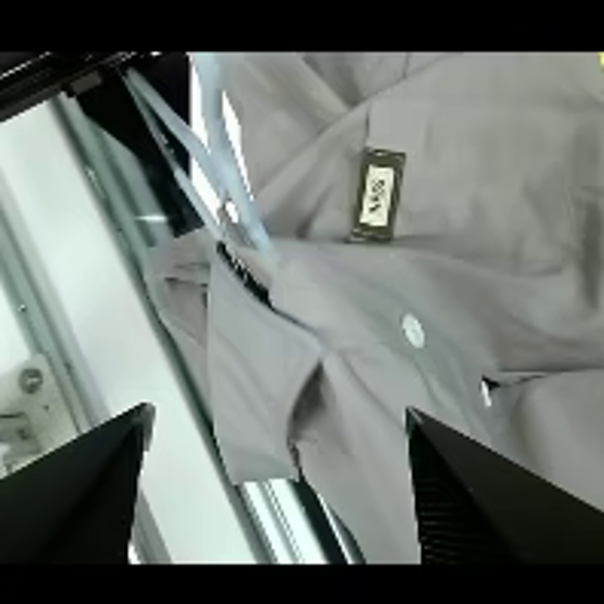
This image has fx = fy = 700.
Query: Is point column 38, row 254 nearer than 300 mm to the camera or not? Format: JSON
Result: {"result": false}
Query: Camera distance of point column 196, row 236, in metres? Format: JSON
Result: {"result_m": 0.506}
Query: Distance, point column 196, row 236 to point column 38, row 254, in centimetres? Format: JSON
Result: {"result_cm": 14.9}
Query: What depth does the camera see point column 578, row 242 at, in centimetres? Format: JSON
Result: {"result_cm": 41.8}
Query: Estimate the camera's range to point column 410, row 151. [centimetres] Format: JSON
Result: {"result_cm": 44.1}
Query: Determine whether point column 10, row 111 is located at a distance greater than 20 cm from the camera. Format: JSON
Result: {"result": true}
